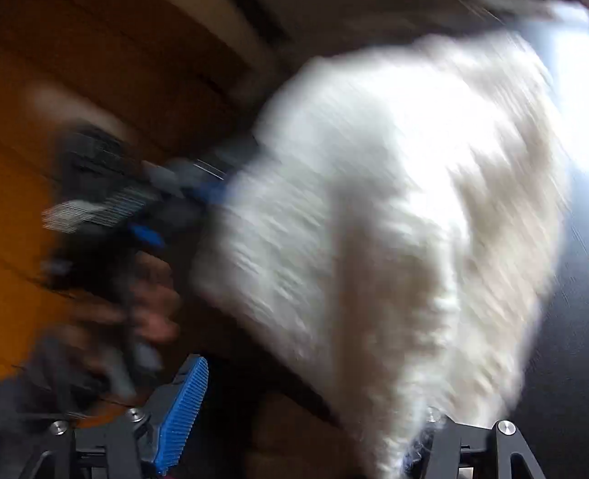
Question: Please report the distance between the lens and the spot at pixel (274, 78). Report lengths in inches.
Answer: 38.5in

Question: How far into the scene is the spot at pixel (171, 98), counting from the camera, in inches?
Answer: 44.7in

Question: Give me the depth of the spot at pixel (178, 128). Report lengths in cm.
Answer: 117.8cm

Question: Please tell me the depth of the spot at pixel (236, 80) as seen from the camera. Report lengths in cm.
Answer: 139.2cm

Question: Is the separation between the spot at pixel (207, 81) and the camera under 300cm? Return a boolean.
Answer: True

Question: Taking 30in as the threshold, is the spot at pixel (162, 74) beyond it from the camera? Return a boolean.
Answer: True

